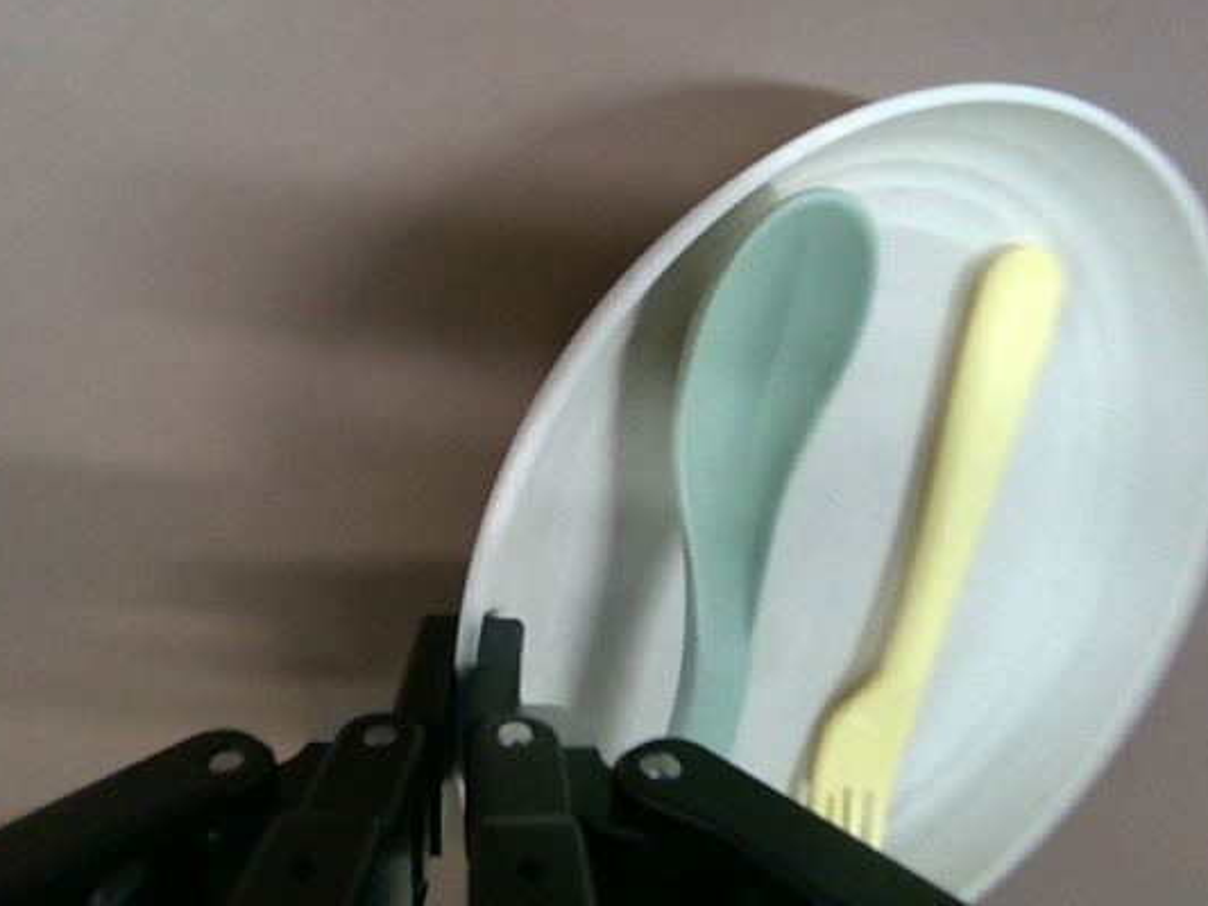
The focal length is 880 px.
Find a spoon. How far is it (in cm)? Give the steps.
Position in the image: (753, 451)
Endpoints: (685, 627), (820, 190)
Size in pixels = sqrt((820 - 685)**2 + (627 - 190)**2) = 457 px
Real size ~ 9.5 cm
Depth = focal length * real size / size in pixels = 880 * 9.5 / 457 = 18.3 cm
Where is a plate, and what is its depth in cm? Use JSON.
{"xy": [1120, 567], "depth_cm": 22.6}
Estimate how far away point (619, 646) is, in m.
0.194
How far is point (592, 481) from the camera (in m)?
0.182
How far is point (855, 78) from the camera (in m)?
0.188
